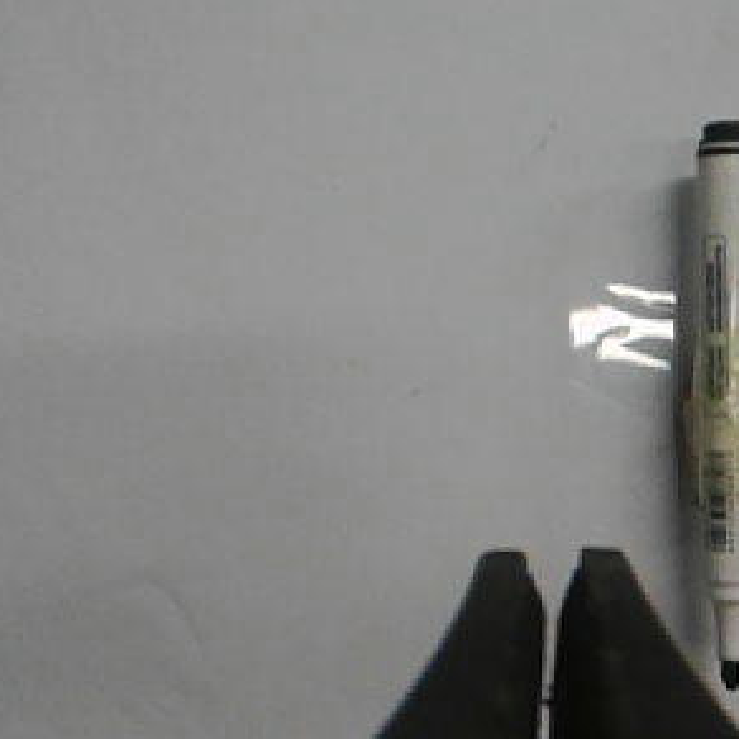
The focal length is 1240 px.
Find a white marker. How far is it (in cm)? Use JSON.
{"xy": [727, 380], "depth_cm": 29.5}
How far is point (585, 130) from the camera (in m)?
0.32
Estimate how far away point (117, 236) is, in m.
0.32
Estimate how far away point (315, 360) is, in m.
0.32
